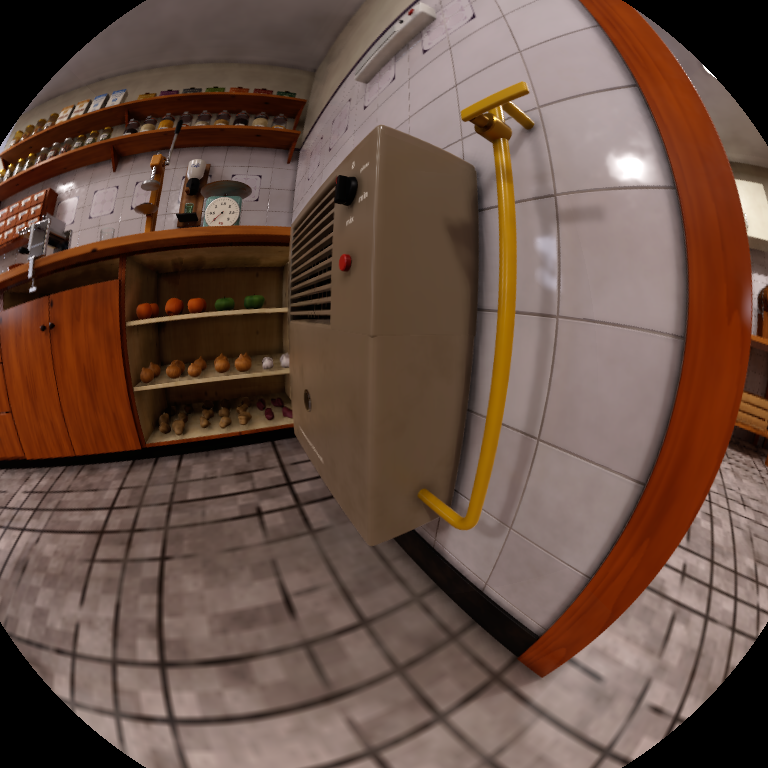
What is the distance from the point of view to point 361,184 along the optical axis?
0.264 metres

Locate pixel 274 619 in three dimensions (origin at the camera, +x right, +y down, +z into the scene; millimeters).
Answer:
(-219, 472, 369)

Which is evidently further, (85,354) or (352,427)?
(85,354)

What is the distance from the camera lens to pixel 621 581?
16.6 cm

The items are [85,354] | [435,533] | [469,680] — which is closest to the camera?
[469,680]

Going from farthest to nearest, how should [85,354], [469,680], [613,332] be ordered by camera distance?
1. [85,354]
2. [469,680]
3. [613,332]

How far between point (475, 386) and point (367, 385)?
17.1 centimetres

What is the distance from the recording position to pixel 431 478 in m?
0.388

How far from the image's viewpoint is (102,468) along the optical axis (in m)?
0.675

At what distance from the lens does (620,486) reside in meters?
0.199

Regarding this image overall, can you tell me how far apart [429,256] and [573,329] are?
0.607 feet

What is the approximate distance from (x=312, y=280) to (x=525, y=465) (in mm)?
449

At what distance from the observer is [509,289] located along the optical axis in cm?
22.2

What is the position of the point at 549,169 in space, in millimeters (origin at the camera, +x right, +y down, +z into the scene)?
(200, -259, 212)

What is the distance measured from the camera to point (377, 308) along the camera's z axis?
277 mm

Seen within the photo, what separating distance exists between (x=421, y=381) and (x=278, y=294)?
133.4cm

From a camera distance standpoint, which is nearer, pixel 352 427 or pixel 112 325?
pixel 352 427

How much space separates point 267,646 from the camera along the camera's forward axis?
304 mm

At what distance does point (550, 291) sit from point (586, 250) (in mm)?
67

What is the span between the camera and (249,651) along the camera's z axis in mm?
282

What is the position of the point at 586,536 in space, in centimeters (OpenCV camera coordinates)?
(24.6, 18.5, 22.9)

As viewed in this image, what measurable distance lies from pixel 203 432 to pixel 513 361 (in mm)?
1139
